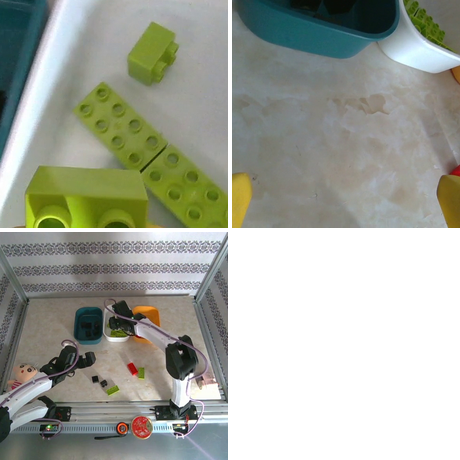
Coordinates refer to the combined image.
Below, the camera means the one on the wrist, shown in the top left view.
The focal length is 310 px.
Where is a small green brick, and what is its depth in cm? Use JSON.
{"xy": [153, 53], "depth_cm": 20.7}
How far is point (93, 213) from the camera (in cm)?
7.2
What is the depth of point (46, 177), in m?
0.080
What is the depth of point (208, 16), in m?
0.235
